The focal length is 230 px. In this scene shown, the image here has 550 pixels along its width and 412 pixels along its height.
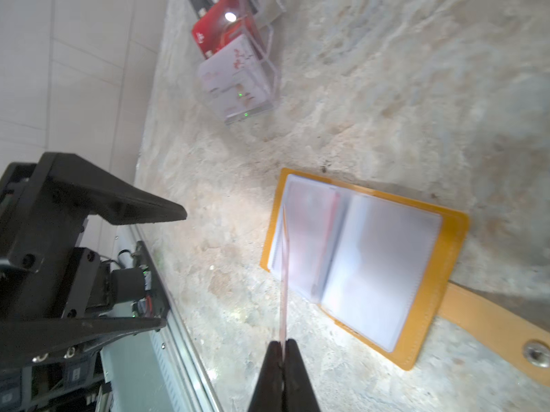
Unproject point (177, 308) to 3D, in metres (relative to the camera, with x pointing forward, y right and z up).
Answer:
(0.406, -0.174, -0.173)

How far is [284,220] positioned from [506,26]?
0.187 meters

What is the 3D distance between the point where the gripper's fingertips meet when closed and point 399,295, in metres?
0.107

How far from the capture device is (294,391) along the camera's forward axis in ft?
0.202

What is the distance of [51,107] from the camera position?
0.525 metres

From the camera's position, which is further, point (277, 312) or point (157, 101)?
point (157, 101)

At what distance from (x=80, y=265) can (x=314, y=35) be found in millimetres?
270

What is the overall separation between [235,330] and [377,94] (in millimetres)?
285

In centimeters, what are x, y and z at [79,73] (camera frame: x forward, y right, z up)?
(52.8, -42.1, 26.7)

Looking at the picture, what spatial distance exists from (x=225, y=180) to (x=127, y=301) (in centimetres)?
31.4

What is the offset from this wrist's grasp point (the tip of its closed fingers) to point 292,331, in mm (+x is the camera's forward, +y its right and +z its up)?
(135, 17, -62)

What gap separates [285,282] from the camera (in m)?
0.212

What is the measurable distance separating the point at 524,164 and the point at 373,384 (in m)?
0.167

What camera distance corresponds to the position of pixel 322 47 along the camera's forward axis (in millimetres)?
224

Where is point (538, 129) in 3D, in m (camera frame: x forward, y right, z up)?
(0.123, 0.138, 0.037)

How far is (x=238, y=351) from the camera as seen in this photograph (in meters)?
0.281

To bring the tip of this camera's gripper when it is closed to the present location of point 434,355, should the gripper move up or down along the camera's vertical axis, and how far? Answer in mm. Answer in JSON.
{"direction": "down", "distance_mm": 35}

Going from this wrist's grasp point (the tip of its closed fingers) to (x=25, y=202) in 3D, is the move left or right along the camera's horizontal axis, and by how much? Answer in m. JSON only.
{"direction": "left", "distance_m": 0.144}

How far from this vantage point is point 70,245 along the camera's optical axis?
16.8 centimetres

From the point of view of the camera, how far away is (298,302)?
8.77 inches

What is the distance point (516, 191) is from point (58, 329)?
25.2 centimetres

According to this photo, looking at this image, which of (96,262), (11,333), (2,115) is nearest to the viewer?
(11,333)

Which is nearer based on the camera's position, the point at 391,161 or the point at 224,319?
the point at 391,161

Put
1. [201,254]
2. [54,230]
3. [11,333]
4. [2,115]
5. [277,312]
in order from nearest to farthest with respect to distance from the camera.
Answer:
[11,333]
[54,230]
[277,312]
[201,254]
[2,115]

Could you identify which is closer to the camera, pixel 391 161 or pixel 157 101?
pixel 391 161

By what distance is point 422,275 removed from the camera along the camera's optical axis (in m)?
0.147

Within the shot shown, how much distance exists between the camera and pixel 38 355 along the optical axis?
111 mm
